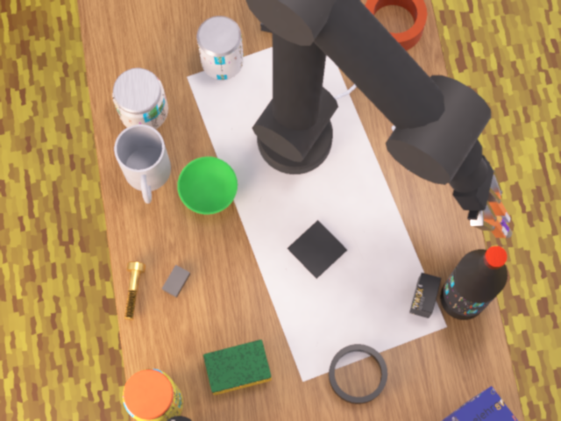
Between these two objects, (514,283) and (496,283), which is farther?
(514,283)

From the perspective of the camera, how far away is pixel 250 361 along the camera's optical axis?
1.772m

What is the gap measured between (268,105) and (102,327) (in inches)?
42.80

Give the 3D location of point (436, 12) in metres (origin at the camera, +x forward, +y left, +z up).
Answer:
(2.905, -0.409, 0.517)

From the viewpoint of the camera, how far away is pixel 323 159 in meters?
1.875

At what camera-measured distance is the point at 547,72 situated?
2859mm

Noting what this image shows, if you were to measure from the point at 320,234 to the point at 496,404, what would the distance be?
0.439m

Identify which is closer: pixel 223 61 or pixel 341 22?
pixel 341 22

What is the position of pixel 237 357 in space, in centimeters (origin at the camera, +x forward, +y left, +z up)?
(177.4, 6.8, -23.4)

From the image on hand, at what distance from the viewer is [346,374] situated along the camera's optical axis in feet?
5.927

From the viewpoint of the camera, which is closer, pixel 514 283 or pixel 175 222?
pixel 175 222

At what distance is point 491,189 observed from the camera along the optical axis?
5.285 ft

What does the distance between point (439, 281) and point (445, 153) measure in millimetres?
420

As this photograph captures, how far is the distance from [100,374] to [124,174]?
3.077ft

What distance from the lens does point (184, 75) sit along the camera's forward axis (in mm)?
1947

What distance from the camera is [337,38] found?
1.353 m

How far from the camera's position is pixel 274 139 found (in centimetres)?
178.7
